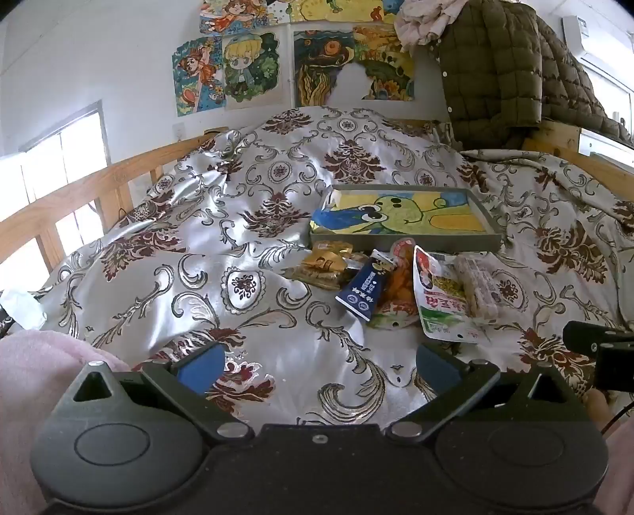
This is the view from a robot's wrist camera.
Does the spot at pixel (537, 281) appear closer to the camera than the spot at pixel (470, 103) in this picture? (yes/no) yes
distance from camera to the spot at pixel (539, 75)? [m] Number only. 0.542
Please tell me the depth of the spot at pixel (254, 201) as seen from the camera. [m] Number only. 0.697
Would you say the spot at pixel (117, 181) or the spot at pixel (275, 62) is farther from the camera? spot at pixel (275, 62)
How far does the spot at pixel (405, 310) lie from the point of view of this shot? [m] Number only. 0.359
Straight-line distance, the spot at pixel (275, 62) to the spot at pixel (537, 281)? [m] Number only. 1.262
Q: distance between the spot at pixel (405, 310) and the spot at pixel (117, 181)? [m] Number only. 0.661
